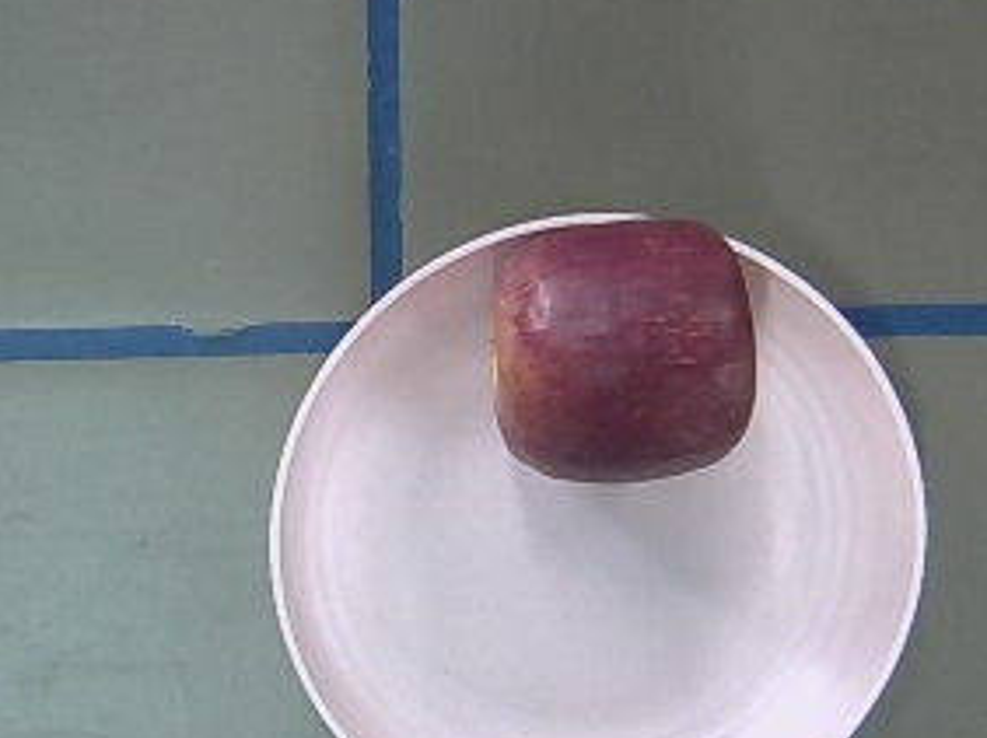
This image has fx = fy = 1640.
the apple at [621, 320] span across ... 6.9 centimetres
